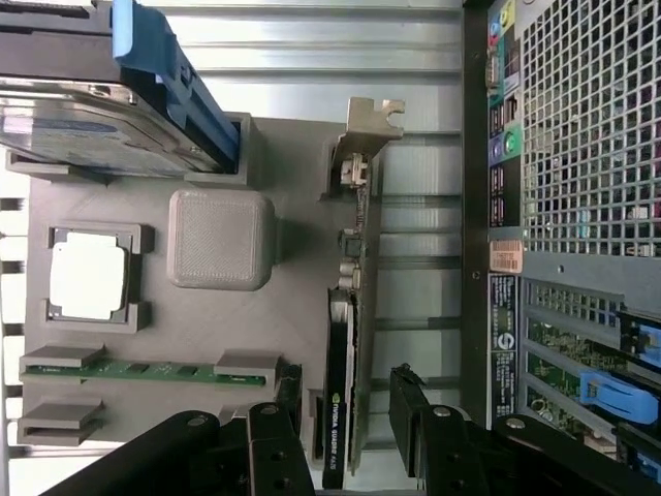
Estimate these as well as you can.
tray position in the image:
[293, 309]
